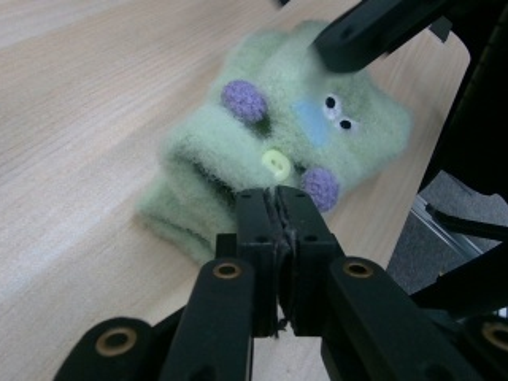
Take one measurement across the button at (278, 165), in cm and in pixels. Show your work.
True size ≈ 1.2 cm
Opposite edges: (267, 151), (288, 177)
Size in pixels = √((288 - 267)² + (177 - 151)²) = 33 px
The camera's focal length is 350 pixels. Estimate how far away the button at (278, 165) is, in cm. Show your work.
Distance = focal length · true size / size in pixels = 350 · 1.2 / 33 = 12.7 cm
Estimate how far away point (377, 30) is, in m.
0.109
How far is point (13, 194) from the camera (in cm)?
11.6
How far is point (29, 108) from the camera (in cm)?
13.2
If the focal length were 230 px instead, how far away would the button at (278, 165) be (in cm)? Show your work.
Distance = focal length · true size / size in pixels = 230 · 1.2 / 33 = 8.4 cm
